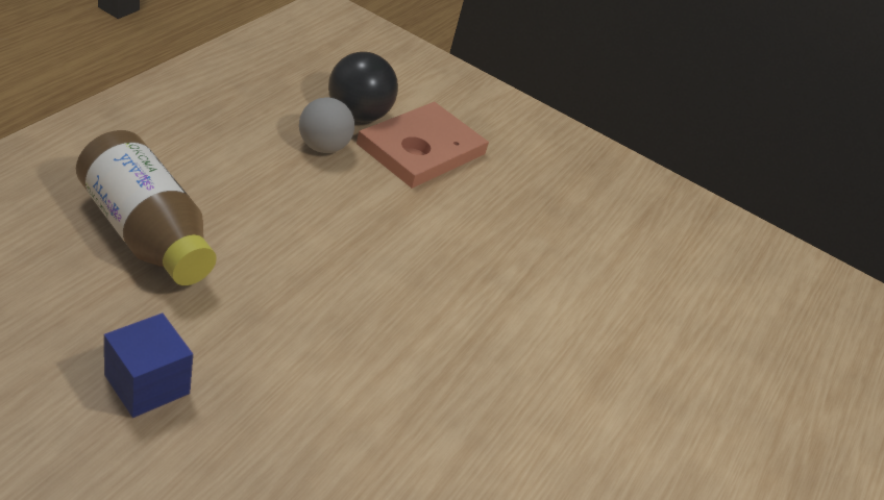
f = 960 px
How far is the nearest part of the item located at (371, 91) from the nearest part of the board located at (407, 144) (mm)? 4
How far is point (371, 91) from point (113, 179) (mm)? 226
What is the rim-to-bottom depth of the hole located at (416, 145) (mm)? 12
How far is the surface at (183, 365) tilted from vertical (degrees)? 0
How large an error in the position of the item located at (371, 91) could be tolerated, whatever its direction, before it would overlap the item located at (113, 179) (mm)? 165
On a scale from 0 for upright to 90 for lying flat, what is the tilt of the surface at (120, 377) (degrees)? 0
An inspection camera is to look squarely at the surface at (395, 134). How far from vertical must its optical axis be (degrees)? 0
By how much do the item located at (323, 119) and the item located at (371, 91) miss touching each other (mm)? 8
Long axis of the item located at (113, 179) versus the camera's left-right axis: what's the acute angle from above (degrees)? 51
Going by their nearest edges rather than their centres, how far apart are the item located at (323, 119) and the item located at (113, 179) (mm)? 120
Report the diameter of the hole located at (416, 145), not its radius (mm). 24
